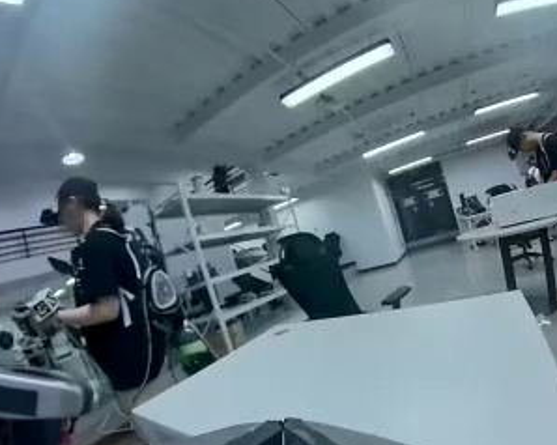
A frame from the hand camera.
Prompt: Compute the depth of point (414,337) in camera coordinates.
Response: 53 centimeters

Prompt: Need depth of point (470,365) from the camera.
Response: 35 centimeters

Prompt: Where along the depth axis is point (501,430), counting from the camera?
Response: 20 centimeters

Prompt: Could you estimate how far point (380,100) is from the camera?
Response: 401 centimeters

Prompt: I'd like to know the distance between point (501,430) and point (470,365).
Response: 16 centimeters

